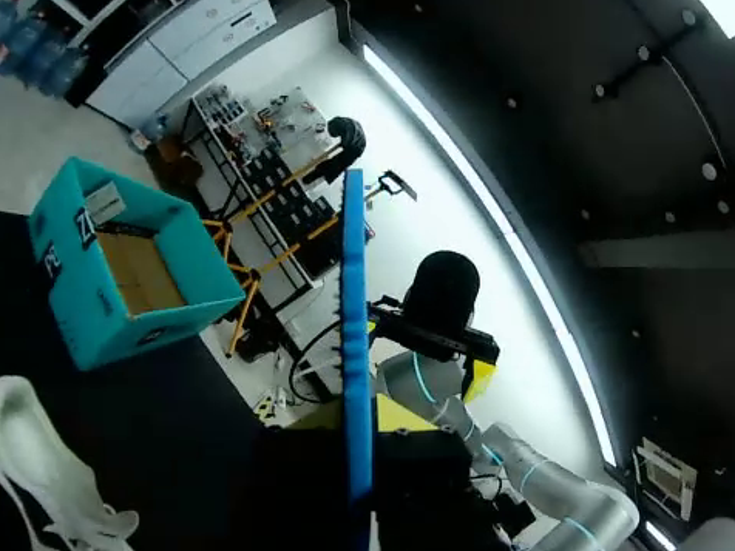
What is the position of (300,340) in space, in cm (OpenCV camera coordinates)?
(-68.0, 65.8, 320.9)

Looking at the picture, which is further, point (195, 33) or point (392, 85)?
point (392, 85)

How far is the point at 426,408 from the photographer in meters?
0.49

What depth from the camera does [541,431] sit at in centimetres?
323.5

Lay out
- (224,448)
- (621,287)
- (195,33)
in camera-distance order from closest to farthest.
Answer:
1. (224,448)
2. (195,33)
3. (621,287)

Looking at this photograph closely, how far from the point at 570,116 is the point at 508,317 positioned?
2121 millimetres

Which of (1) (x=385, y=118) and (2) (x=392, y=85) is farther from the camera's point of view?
(1) (x=385, y=118)

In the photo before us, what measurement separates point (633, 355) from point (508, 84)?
3404 millimetres

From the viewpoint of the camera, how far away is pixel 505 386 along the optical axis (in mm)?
3230

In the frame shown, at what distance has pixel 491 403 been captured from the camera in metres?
3.23

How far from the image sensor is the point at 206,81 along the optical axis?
2529 mm

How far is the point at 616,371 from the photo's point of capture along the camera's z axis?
2902mm

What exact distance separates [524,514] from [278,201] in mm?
4843

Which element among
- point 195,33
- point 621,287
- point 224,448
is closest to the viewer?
point 224,448

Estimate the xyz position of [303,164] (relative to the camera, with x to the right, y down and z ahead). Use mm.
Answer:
(-614, -1074, 2967)

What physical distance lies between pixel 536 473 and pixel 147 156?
3.66 m

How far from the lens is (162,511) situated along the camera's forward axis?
288mm

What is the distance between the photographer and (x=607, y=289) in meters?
2.88

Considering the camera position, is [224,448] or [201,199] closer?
[224,448]

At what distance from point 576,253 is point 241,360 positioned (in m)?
3.33

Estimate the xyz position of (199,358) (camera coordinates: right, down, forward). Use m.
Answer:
(-0.372, 0.185, 0.638)

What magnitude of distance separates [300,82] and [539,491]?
13.103 ft

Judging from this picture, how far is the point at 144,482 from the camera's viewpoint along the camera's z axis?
0.30 m
